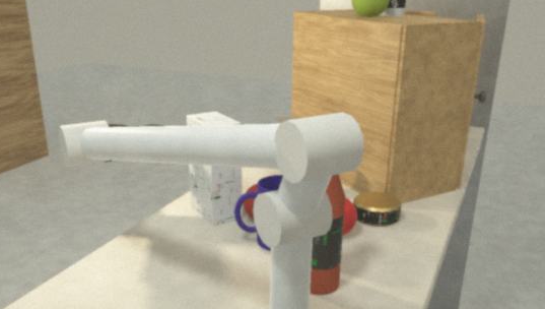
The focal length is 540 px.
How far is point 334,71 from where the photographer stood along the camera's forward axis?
111.3cm

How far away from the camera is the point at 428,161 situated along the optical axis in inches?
41.38

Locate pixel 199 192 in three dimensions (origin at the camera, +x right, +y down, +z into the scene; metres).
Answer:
(-0.131, 0.069, 0.972)

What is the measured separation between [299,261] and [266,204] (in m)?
0.073

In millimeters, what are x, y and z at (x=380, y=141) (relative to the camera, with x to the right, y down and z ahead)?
(201, -23, 1020)

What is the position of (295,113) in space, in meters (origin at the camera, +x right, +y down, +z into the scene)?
(0.054, -0.094, 1.264)

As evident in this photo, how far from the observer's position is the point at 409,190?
41.26 inches

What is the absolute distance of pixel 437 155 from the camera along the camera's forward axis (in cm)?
105.9

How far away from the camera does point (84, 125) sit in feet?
2.521

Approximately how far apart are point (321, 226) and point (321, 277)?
195mm

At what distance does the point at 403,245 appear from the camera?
886mm

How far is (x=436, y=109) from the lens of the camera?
3.350 ft

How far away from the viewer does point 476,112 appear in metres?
1.572

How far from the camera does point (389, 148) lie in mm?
1000

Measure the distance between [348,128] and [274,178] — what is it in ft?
1.325
